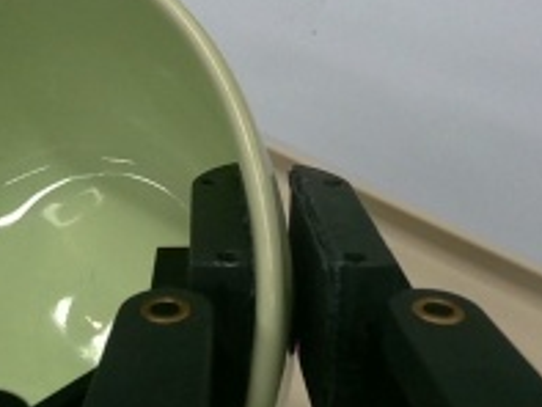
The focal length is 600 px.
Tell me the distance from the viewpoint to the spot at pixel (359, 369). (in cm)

7.6 cm from the camera.

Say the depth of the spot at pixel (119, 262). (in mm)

Approximately 133 mm.

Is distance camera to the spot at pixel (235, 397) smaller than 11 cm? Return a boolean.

true

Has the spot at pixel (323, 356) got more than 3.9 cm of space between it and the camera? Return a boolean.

true

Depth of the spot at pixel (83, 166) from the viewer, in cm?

Roughly 13.2 cm from the viewpoint.

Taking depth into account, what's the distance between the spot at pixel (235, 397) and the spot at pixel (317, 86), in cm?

They're about 21.2 cm apart.

